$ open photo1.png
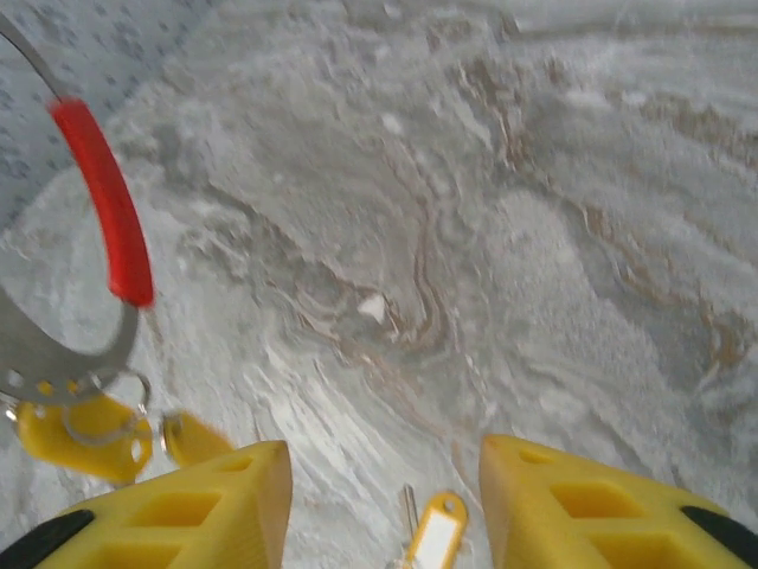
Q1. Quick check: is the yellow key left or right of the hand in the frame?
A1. Left

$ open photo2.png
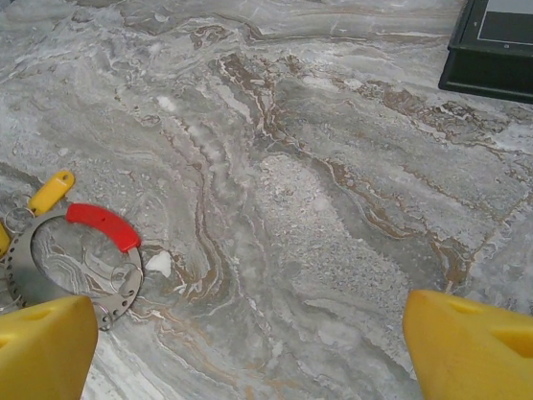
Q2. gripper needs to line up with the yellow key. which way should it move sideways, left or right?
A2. Left

